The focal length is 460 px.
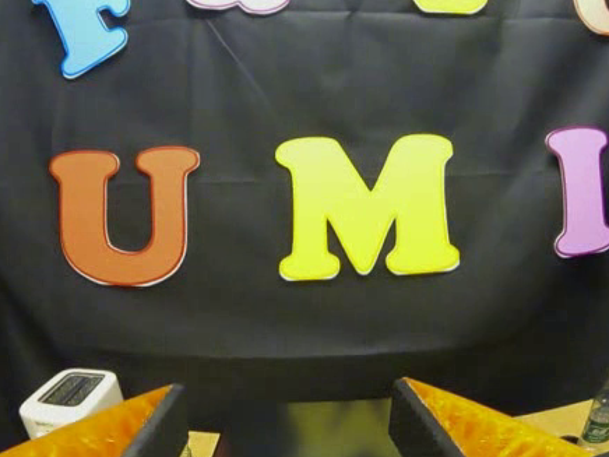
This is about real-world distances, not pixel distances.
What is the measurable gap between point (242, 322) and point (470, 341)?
0.42 meters

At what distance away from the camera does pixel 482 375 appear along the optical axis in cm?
77.6

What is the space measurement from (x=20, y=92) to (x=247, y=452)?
0.85 meters

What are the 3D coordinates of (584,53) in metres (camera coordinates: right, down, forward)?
(0.614, -0.416, 0.758)

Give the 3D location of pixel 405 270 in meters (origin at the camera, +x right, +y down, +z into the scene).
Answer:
(0.180, 0.086, 0.778)

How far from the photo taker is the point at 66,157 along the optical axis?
753 millimetres

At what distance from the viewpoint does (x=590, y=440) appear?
1.636 feet

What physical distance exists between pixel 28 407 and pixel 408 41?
37.97 inches

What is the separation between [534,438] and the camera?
0.321 feet

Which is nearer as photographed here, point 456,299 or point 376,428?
point 376,428

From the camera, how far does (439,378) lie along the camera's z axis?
0.77 m

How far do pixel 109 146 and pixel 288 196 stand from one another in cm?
35.3

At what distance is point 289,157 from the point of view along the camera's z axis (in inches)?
30.15

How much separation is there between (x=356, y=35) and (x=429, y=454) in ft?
2.65

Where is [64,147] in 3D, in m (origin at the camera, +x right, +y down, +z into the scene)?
(-0.464, -0.172, 0.760)

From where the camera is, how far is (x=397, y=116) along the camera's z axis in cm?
77.6

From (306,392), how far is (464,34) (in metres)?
0.83

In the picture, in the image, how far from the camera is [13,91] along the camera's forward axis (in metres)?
0.74

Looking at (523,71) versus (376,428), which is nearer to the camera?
(376,428)

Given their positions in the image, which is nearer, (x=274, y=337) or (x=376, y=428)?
(x=376, y=428)

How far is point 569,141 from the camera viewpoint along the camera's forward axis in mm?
750
